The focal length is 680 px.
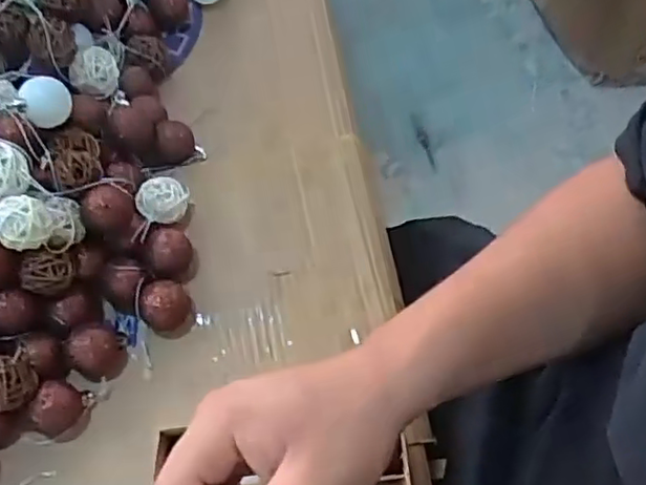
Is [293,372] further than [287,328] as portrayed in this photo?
No

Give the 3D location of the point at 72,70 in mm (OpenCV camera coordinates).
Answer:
(-206, -141, 559)

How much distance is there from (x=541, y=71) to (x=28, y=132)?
1260mm

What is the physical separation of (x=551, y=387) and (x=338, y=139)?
291 millimetres

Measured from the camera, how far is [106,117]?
56.1 centimetres

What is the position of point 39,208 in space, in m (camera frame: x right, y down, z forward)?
(-0.196, -0.024, 0.468)

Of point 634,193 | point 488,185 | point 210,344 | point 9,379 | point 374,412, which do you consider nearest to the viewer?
point 374,412

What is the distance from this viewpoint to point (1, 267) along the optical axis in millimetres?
471

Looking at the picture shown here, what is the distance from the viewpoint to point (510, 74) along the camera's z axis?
1.540 metres

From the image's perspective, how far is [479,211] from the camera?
140.3 centimetres

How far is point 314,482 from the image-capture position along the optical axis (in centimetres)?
28.1

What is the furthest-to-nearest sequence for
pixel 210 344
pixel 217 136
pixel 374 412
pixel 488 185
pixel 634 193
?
1. pixel 488 185
2. pixel 217 136
3. pixel 210 344
4. pixel 634 193
5. pixel 374 412

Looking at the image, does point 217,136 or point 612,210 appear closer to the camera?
point 612,210

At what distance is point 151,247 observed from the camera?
51.5 cm

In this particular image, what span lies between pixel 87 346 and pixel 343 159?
0.267 meters

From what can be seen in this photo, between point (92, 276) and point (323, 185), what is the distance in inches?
8.10

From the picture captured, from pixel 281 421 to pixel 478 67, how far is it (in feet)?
4.641

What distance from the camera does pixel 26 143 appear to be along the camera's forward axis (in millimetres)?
504

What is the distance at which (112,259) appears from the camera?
0.518m

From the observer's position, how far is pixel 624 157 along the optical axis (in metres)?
0.412

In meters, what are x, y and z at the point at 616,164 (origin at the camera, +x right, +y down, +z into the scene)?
(0.180, -0.048, 0.417)

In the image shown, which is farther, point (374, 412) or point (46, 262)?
point (46, 262)

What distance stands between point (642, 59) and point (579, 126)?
0.590 ft
